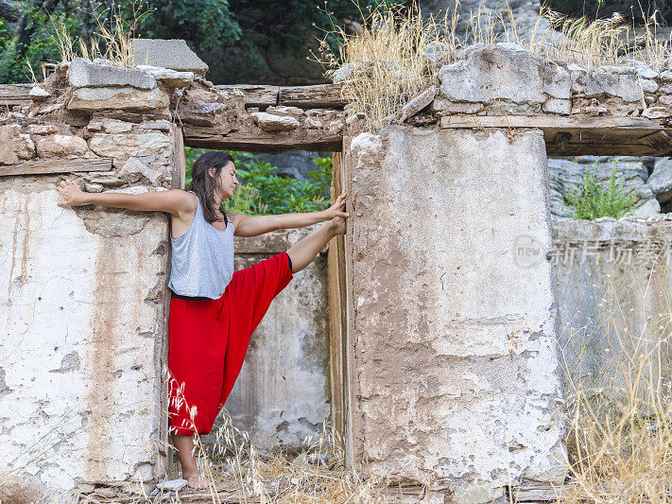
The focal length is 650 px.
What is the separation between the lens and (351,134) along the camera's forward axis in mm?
3655

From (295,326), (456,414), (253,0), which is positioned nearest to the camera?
(456,414)

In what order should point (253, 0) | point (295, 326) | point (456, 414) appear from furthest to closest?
point (253, 0) → point (295, 326) → point (456, 414)

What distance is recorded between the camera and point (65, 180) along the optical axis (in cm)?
345

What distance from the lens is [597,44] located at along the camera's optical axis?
3826 mm

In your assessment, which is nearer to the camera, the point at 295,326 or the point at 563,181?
the point at 295,326

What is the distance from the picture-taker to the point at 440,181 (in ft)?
11.4

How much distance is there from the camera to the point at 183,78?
11.8 feet

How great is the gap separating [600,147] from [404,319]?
178 centimetres

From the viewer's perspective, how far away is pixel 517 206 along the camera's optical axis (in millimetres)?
3467

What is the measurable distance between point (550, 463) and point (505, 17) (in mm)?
7768

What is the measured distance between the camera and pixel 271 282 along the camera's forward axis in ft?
12.8

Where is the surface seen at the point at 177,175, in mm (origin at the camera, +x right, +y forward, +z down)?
(-900, 3711, -434)

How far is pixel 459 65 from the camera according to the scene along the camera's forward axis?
11.7 ft

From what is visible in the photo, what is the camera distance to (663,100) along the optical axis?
3.69m

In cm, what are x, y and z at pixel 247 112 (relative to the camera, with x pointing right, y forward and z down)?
(-52, 380, -81)

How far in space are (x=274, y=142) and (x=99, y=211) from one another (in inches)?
41.1

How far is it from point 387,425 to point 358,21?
20.7 ft

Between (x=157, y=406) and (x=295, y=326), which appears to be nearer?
(x=157, y=406)

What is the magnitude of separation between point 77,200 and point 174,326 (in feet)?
2.66

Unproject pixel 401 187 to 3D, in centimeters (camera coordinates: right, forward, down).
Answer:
(35, 346, -34)

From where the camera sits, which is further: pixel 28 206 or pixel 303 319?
pixel 303 319

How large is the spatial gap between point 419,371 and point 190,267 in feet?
4.30
